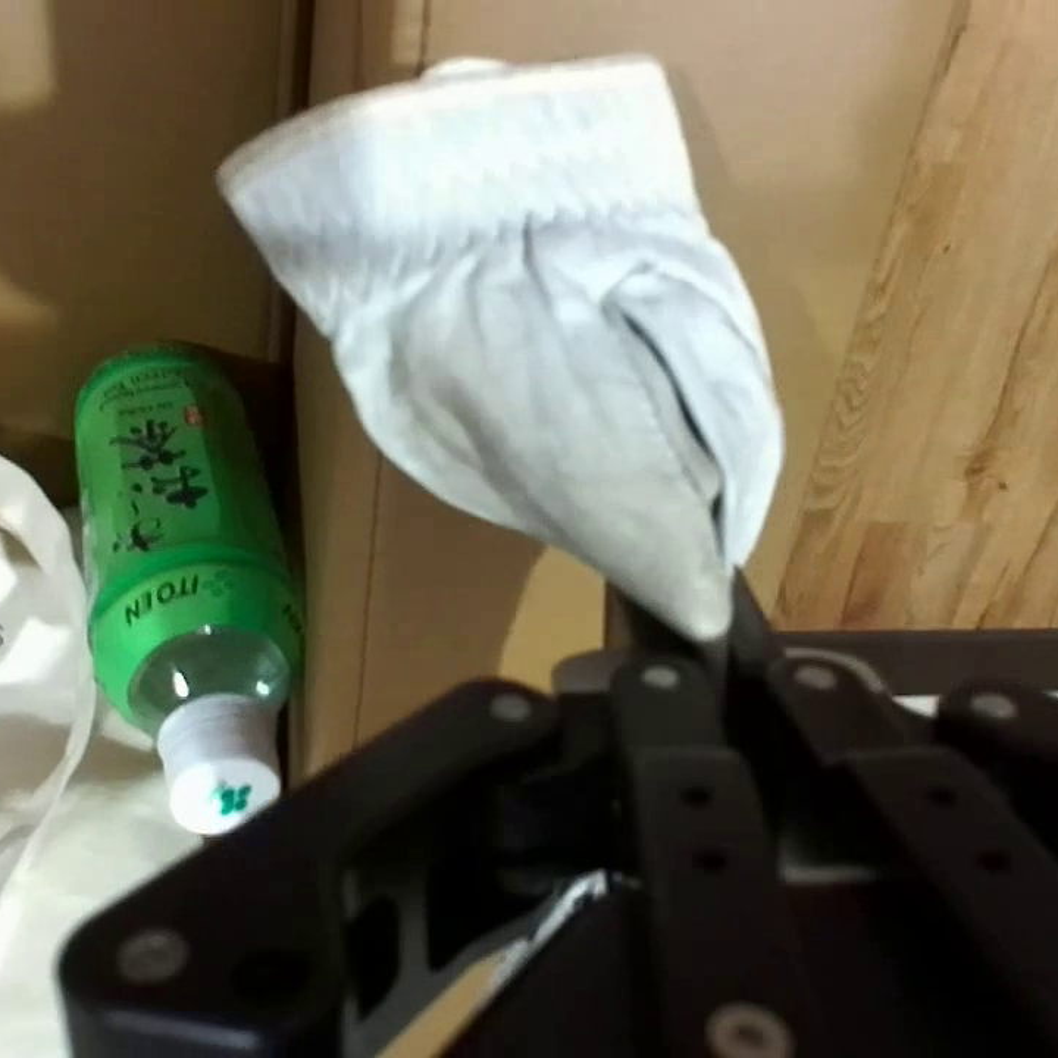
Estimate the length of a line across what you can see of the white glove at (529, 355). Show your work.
Physical size ≈ 7.7 cm
Opposite edges: (421, 78), (621, 589)
Size in pixels = √((621 − 421)² + (589 − 78)²) = 549 px
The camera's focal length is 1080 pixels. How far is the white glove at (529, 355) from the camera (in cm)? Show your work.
Distance = focal length × physical size / size in pixels = 1080 × 7.7 / 549 = 15.1 cm
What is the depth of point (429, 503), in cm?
21.6
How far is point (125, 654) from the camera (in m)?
0.315
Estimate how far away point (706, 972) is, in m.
0.074
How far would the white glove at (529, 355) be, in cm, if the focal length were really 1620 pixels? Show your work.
Distance = focal length × physical size / size in pixels = 1620 × 7.7 / 549 = 22.7 cm
